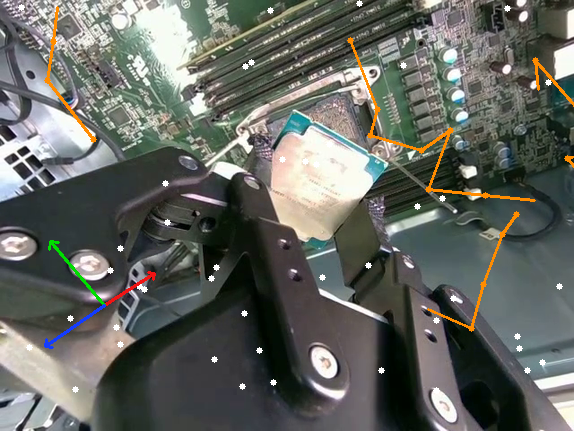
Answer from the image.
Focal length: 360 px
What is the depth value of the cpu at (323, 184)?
14.1 centimetres.
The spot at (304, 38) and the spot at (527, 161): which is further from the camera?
The spot at (527, 161).
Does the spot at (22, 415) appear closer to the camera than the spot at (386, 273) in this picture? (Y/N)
N.
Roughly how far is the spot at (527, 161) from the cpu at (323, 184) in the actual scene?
19.9 centimetres.
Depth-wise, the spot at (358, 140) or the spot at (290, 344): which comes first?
The spot at (290, 344).
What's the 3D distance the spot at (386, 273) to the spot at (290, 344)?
6.3 centimetres.
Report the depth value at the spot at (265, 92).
23.2 centimetres.
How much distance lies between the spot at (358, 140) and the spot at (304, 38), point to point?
7.6 centimetres.
